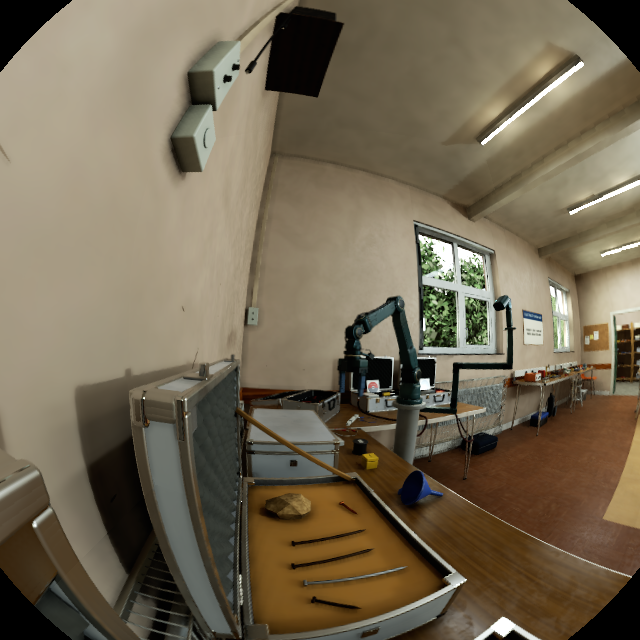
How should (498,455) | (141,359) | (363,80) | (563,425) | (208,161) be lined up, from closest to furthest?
(141,359), (208,161), (363,80), (498,455), (563,425)

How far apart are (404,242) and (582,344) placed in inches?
255.11

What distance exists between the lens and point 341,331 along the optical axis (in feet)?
7.360

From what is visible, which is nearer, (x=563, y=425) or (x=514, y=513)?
(x=514, y=513)

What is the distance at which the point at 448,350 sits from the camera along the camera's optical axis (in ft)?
8.780

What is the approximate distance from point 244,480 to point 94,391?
47.8 centimetres

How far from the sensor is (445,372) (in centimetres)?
248.7

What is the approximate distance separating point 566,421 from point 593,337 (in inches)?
140.26

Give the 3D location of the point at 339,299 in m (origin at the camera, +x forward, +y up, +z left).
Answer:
(2.274, 0.192, -0.183)

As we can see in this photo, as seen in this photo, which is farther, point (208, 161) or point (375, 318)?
point (375, 318)

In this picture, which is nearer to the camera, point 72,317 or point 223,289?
point 72,317

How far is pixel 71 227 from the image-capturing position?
11.0 cm

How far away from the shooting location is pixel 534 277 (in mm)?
3286

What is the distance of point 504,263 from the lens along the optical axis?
302.7cm

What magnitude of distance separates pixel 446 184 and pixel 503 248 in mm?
1583

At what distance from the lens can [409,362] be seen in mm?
1097

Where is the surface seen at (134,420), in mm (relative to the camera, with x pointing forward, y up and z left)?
(107, -60, 111)

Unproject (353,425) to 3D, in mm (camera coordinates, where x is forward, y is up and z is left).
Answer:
(1422, -661, -210)

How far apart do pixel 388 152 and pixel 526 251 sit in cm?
339.0

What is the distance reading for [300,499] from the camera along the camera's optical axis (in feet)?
1.381

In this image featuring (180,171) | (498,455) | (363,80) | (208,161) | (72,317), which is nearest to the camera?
(72,317)

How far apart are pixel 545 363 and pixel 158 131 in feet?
17.892

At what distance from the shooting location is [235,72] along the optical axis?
0.865 ft
